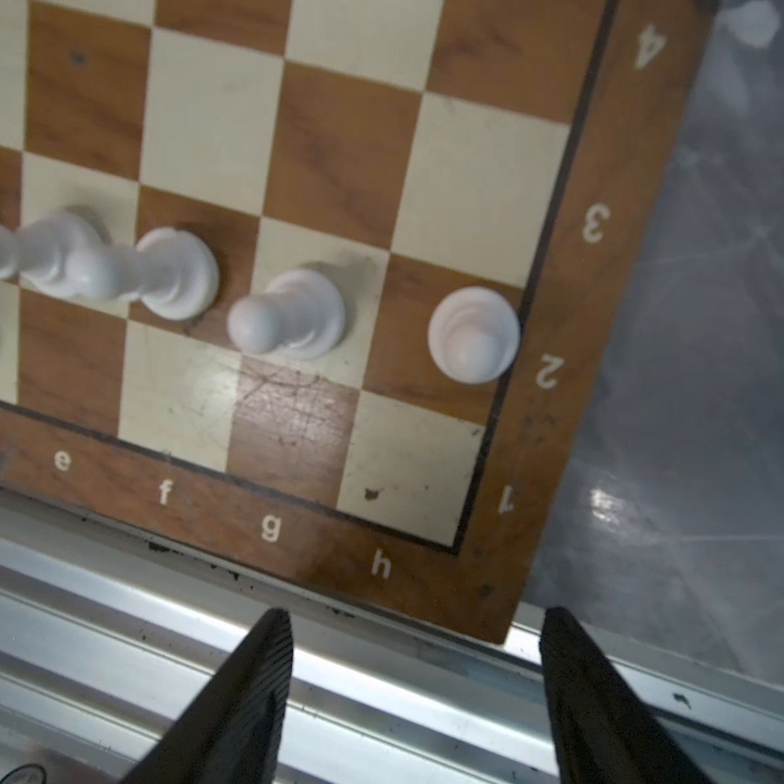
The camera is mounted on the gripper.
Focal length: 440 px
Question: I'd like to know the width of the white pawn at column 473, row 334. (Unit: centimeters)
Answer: 1.7 cm

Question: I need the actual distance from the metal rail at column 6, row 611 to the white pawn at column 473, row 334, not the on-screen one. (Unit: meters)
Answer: 0.168 m

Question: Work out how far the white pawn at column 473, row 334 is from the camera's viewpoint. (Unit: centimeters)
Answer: 7.6 cm

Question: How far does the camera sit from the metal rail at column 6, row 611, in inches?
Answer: 5.4 in

